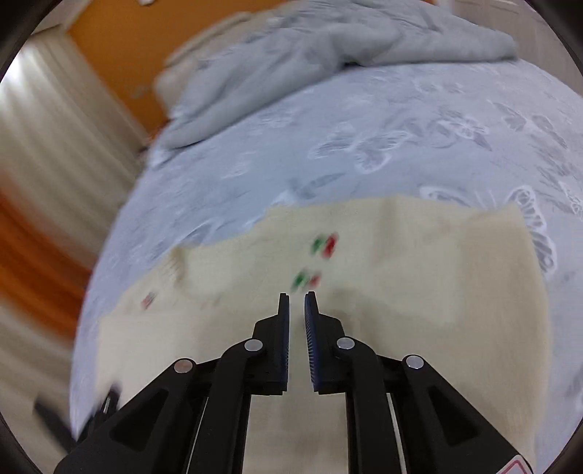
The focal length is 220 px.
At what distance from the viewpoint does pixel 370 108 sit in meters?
0.315

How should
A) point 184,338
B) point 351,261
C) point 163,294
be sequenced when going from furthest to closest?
1. point 163,294
2. point 184,338
3. point 351,261

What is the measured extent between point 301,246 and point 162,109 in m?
1.862

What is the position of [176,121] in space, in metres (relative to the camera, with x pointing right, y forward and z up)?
(-0.393, 0.608, 0.416)

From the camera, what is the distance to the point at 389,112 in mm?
287

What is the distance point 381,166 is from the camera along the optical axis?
228mm

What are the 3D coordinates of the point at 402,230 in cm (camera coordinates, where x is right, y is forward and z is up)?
(8.4, 16.0, 1.1)

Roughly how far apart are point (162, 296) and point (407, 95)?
50.3 centimetres

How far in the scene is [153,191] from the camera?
0.546 metres

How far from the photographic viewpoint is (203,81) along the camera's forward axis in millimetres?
694

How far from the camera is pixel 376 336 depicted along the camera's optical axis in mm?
128

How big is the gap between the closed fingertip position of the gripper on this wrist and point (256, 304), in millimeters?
68

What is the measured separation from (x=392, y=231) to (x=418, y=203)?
0.122 feet

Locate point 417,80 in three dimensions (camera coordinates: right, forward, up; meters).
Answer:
(0.264, 0.327, 0.348)

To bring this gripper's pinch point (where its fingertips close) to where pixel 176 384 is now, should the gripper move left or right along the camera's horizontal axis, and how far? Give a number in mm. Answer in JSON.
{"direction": "left", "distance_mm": 39}

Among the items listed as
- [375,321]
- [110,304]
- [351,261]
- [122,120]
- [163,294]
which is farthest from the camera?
[122,120]

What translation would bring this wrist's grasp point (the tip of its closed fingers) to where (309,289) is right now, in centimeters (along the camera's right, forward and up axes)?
(1.2, 4.3, 0.2)

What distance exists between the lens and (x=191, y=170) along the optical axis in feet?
1.580

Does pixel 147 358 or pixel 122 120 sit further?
pixel 122 120

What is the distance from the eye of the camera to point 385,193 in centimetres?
20.6

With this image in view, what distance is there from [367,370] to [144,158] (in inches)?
73.31

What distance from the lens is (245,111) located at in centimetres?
53.3

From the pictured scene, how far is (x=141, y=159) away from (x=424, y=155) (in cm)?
183.7

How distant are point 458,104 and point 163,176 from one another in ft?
2.426

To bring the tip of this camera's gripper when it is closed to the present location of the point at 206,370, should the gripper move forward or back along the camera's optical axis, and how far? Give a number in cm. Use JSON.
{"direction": "back", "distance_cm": 5.8}

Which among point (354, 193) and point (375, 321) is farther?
point (354, 193)

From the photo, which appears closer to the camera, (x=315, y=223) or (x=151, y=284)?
(x=315, y=223)
